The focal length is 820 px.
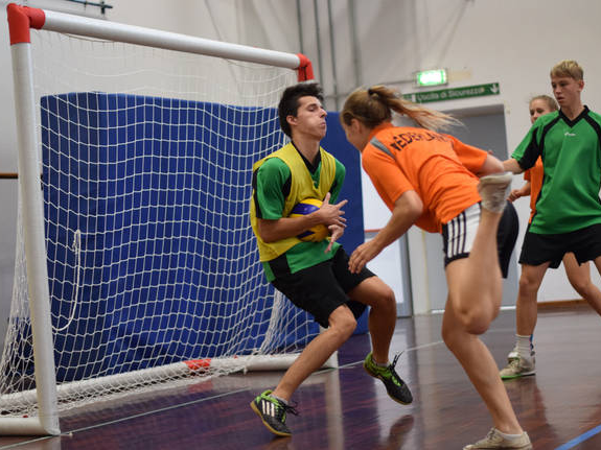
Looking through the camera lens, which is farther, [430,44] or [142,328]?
[430,44]

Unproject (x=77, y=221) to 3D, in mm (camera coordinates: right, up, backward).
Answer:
(-1561, 22, -5792)

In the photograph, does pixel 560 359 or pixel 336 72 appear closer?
pixel 560 359

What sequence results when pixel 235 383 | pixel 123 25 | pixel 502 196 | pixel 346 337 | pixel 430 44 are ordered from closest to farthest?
pixel 502 196
pixel 346 337
pixel 123 25
pixel 235 383
pixel 430 44

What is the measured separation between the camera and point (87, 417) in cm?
448

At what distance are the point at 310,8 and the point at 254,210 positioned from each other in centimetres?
736

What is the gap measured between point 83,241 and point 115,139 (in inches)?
30.3

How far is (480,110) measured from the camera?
10061 millimetres

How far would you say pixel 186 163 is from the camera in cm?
642

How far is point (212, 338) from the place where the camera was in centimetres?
648

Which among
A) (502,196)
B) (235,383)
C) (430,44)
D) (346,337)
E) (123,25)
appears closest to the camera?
(502,196)

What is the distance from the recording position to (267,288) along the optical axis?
22.3 ft

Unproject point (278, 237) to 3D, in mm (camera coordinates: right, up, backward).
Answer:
(-99, -57, -3721)

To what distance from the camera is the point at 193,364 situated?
575 cm

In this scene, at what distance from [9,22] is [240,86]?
5646 mm

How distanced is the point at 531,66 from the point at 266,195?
6901 millimetres

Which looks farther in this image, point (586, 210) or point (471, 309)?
point (586, 210)

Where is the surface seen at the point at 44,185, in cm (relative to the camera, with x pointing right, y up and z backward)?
(-178, 28, -574)

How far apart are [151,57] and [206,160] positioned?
205 centimetres

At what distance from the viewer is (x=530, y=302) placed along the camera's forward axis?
465cm

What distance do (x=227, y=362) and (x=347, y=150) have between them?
2.84m

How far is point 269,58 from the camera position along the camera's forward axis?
17.6 ft

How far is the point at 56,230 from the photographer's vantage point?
18.9ft
